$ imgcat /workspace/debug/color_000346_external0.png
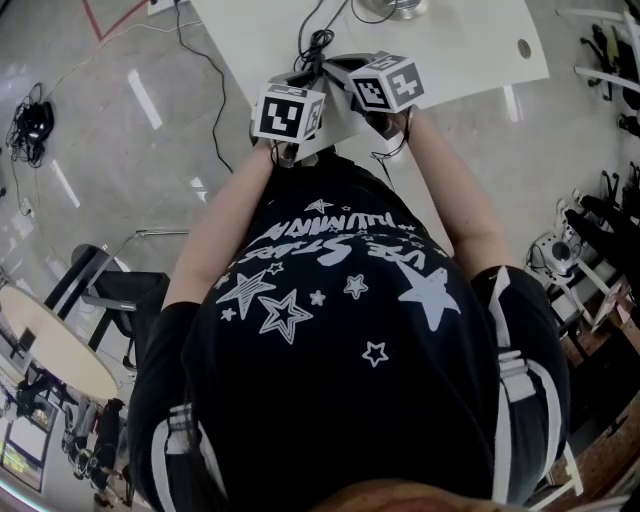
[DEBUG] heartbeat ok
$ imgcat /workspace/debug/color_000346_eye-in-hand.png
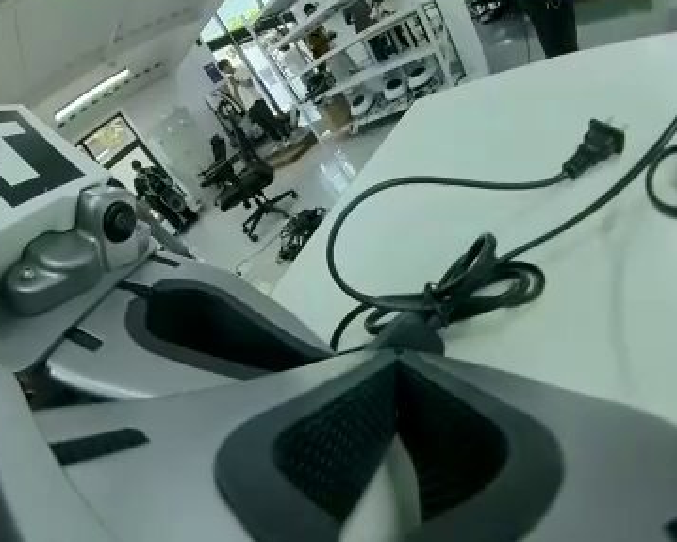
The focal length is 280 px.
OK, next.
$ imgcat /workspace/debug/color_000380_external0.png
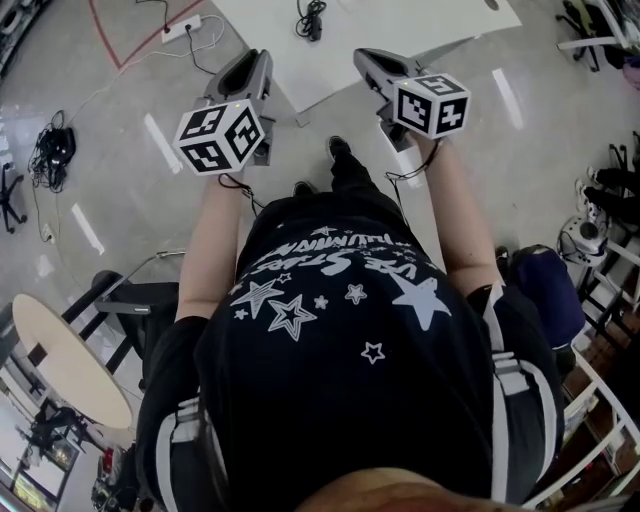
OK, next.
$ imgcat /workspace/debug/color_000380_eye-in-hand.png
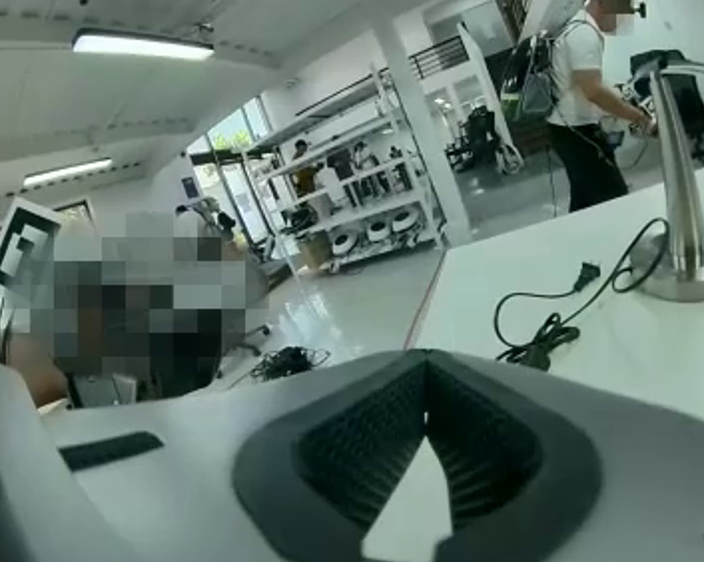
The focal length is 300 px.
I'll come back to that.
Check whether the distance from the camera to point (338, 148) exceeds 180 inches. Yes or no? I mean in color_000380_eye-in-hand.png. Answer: no
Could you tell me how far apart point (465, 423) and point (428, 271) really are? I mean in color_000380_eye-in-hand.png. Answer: Roughly 100.6 inches in a straight line.
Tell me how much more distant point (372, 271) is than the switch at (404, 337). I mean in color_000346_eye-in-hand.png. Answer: Point (372, 271) is 2.9 inches farther back.
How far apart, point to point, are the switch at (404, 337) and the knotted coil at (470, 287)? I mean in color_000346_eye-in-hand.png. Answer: It's about 1.4 inches.
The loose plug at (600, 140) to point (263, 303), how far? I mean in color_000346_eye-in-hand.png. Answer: That's roughly 8.8 inches.
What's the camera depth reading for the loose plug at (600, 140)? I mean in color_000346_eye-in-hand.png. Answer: Somewhere near 4.7 inches.
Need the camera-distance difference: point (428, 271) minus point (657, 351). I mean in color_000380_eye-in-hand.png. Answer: Roughly 93.5 inches.
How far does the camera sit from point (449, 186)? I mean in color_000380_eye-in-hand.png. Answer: The camera is 118.3 inches from point (449, 186).
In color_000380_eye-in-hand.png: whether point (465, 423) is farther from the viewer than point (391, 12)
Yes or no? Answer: no
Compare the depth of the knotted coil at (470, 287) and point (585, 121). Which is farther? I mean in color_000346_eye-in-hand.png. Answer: Point (585, 121) sits farther back.
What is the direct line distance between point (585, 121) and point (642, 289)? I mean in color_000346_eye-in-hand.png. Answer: Approximately 6.3 inches.
